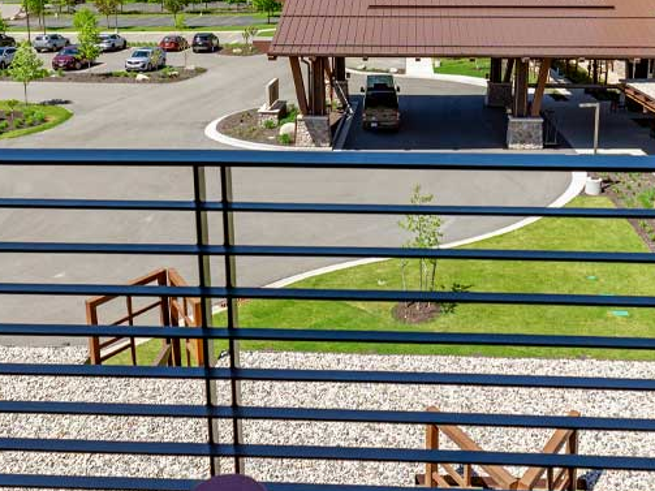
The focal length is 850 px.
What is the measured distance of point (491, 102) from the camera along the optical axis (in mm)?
28404

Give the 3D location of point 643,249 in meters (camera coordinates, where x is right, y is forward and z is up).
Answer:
(6.00, 15.81, -0.07)

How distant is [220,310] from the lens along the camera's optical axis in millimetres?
11273

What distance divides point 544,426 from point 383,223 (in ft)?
46.7

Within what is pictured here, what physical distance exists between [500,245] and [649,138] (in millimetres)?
10837

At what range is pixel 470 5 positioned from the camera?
23656 mm

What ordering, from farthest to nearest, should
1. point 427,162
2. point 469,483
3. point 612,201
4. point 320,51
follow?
point 320,51
point 612,201
point 469,483
point 427,162

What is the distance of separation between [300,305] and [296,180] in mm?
7096

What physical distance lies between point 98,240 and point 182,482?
46.2ft

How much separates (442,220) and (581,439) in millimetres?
8501

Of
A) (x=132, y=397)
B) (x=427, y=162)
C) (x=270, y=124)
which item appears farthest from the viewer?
(x=270, y=124)

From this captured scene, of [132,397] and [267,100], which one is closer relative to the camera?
[132,397]

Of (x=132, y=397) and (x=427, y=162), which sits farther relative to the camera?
(x=132, y=397)

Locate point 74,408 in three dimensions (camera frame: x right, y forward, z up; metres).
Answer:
(-0.80, 2.77, -0.51)

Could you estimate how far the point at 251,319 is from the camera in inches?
455

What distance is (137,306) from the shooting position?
12.1 m

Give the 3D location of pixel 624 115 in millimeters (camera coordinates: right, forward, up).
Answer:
(9616, 26822, 4217)

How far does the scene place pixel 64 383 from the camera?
9.24 meters

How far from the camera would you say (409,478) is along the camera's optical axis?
7353 millimetres

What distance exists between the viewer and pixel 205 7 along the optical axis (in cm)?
6519

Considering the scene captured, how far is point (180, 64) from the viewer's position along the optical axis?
38.9 m

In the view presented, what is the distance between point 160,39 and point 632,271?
36080 millimetres

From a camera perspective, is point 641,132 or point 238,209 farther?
point 641,132
